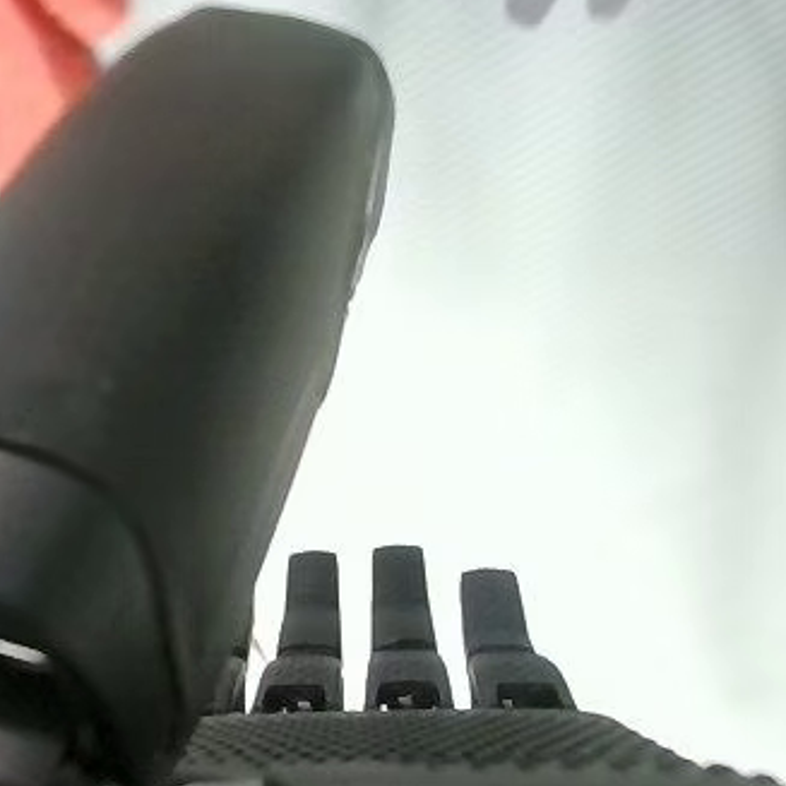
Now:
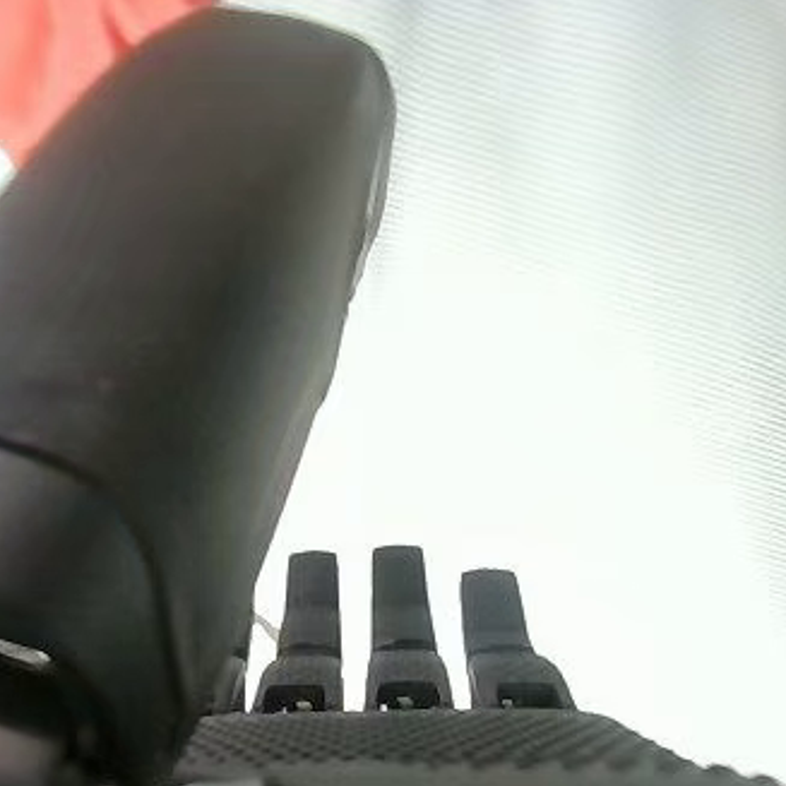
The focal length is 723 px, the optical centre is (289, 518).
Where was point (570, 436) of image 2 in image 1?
[530, 457]
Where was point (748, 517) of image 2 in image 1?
[697, 552]
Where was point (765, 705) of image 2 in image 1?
[700, 725]
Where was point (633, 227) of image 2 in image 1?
[605, 256]
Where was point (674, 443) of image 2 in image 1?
[630, 474]
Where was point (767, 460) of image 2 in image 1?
[721, 498]
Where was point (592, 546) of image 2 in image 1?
[545, 564]
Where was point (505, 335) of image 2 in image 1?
[471, 353]
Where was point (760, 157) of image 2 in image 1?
[743, 191]
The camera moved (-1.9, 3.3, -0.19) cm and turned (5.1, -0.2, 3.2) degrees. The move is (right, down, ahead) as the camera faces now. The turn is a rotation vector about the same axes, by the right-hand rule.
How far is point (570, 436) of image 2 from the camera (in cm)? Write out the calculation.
In image 1: (530, 457)
Lens distortion: small
Without the rotation = (530, 457) rotated by (-5.1, 0.2, -3.2) degrees = (530, 508)
Disparity in y = 508 - 436 = 72 px
Pixels from centre = 508 - 518 = -10 px
Depth = (focal length * move down - pixels from centre * move ahead) / disparity = (723 * 3.3 - (-10) * (-0.19)) / 72 = (2385.9 - 1.9) / 72 = 2384 / 72 = 33.1 cm
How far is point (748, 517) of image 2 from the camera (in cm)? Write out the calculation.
In image 1: (697, 552)
Lens distortion: small
Without the rotation = (697, 552) rotated by (-5.1, 0.2, -3.2) degrees = (706, 594)
Disparity in y = 594 - 517 = 77 px
Pixels from centre = 594 - 518 = 76 px
Depth = (focal length * move down - pixels from centre * move ahead) / disparity = (723 * 3.3 - 76 * (-0.19)) / 77 = (2385.9 - (-14.44)) / 77 = 2400.34 / 77 = 31.2 cm
